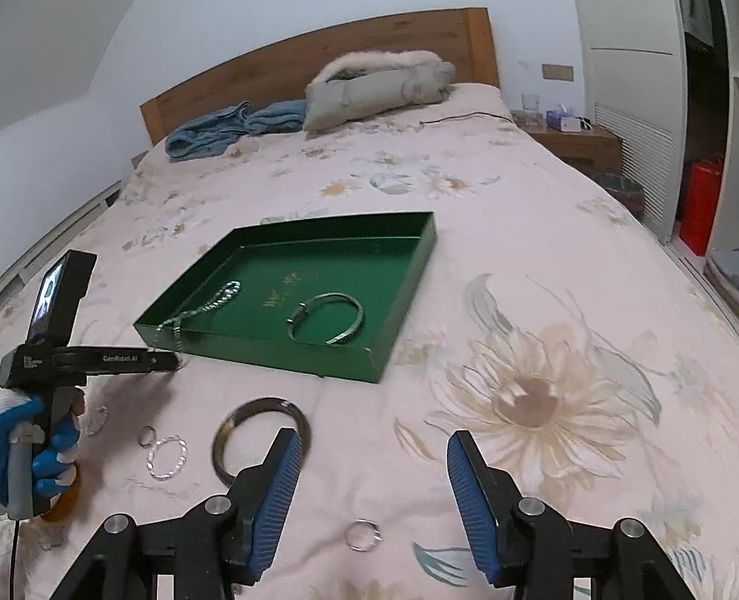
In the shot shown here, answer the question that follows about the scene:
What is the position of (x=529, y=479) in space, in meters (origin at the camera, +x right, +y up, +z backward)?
(0.089, -0.097, -0.164)

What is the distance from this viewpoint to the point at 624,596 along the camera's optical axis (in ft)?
0.110

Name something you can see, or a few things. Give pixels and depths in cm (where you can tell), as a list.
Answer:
- folded grey coat (378, 88): 107.5 cm
- red bag (701, 204)
- silver chain necklace (210, 306)
- thin silver bangle (328, 319)
- floral pink sheet (539, 354): 23.3 cm
- blue garment (228, 129): 132.3 cm

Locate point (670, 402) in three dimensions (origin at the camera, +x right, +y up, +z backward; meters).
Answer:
(0.205, -0.061, -0.170)

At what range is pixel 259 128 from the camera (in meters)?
1.309

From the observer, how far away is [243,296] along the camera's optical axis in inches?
15.52

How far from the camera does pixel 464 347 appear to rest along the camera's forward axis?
0.255 m

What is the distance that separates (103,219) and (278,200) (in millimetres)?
1113

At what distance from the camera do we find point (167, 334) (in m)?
0.324

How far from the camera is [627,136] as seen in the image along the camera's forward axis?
3.620ft

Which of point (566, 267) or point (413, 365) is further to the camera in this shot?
point (566, 267)

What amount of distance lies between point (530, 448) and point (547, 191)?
0.427 meters

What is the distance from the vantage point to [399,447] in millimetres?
205

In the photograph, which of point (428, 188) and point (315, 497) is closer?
point (315, 497)

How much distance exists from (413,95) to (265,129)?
618 millimetres

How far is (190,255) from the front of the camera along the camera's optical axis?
546 millimetres

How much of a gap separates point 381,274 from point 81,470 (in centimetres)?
36.6

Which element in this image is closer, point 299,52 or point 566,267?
point 566,267
